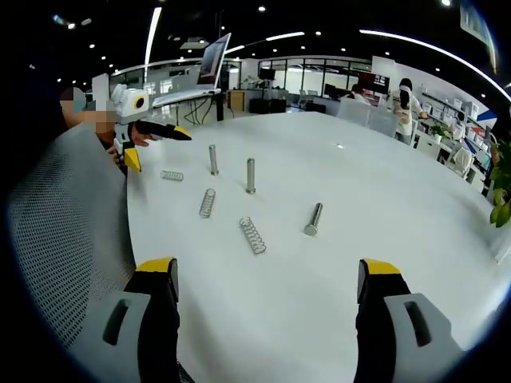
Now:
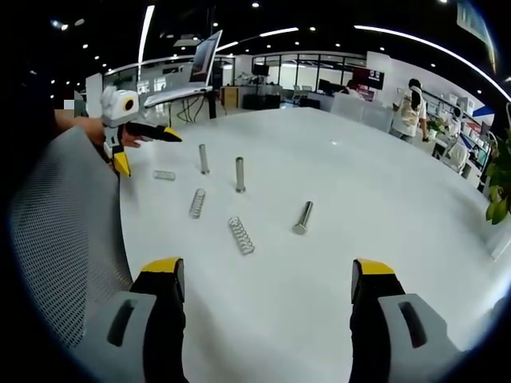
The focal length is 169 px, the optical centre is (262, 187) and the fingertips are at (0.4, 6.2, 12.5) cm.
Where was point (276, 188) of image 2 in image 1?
[286, 190]
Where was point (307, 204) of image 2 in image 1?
[317, 205]
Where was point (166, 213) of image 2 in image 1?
[175, 212]
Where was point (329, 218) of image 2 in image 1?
[338, 219]
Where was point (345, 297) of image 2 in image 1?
[351, 298]
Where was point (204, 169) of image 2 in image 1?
[213, 170]
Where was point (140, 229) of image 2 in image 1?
[148, 227]
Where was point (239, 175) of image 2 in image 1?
[250, 177]
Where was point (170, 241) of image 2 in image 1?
[179, 240]
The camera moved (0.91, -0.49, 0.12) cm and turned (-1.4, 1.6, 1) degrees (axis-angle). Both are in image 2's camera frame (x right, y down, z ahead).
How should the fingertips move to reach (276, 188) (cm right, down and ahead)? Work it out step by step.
In image 1: (286, 190)
Lens distortion: small
Without the rotation = (286, 190) rotated by (1.4, -1.6, -1) degrees = (281, 185)
Shift in x = 281 - 276 = 5 px, too small to triangulate
Depth by eye ≈ 28.9 cm
Right of the camera = (x - centre x) × depth / focal length = (276 - 262) × 28.9 / 169 = 2.4 cm
Down from the camera = (y - centre y) × depth / focal length = (188 - 187) × 28.9 / 169 = 0.2 cm
Offset = (right, down, depth) - fingertips = (2.4, 0.2, 28.9) - (0.4, 6.2, 12.5) = (2.0, -6.0, 16.4) cm
Would the fingertips close on that exact spot? no
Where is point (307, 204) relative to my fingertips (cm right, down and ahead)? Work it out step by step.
In image 1: (317, 205)
Lens distortion: small
Without the rotation = (317, 205) rotated by (1.4, -1.6, -1) degrees = (312, 200)
Shift in x = 312 - 307 = 5 px, too small to triangulate
Depth by eye ≈ 24.7 cm
Right of the camera = (x - centre x) × depth / focal length = (307 - 262) × 24.7 / 169 = 6.6 cm
Down from the camera = (y - centre y) × depth / focal length = (204 - 187) × 24.7 / 169 = 2.5 cm
Offset = (right, down, depth) - fingertips = (6.6, 2.5, 24.7) - (0.4, 6.2, 12.5) = (6.2, -3.7, 12.2) cm
Would the fingertips close on that exact spot? no
